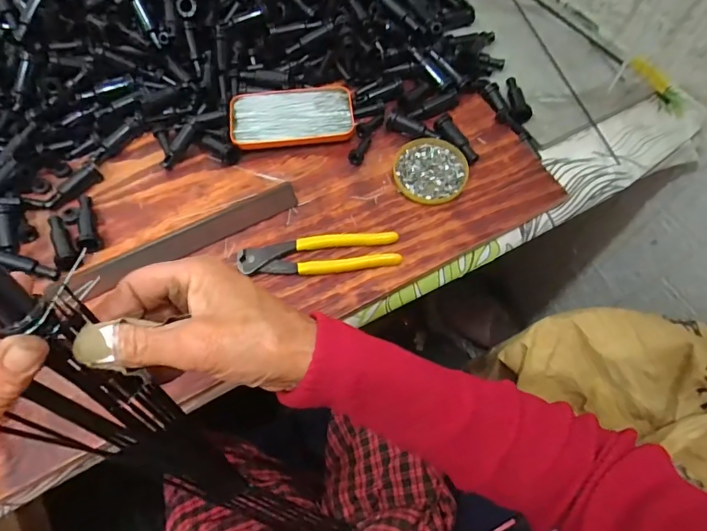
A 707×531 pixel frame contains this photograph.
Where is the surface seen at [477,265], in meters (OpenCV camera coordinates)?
(0.141, 0.000, 0.533)

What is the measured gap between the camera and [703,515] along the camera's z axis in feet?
0.800

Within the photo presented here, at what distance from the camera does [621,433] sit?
31.1 centimetres

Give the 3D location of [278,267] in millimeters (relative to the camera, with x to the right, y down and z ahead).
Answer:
(-78, 2, 482)

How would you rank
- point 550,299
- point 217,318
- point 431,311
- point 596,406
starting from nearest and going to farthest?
point 217,318 < point 596,406 < point 550,299 < point 431,311

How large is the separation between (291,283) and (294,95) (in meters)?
0.242

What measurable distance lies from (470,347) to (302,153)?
2.758ft

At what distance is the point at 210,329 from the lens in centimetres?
24.0

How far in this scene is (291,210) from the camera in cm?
52.1

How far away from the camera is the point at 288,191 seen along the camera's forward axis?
0.520 metres

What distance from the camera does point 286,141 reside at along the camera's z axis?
556 mm

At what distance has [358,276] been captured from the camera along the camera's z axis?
488mm

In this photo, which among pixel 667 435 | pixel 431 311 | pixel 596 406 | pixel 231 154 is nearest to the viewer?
pixel 231 154

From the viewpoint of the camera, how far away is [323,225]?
1.691ft

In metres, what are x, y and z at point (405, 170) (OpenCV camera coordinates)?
(0.060, -0.109, 0.539)

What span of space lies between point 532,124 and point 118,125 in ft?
1.661

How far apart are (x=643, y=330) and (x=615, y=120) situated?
0.938ft

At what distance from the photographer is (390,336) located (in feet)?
4.178

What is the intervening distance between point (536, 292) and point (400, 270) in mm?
693

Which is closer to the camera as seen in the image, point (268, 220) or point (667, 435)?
point (268, 220)

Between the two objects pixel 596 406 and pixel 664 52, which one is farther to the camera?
pixel 596 406

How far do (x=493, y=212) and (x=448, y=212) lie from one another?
5.0cm

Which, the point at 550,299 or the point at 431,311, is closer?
the point at 550,299
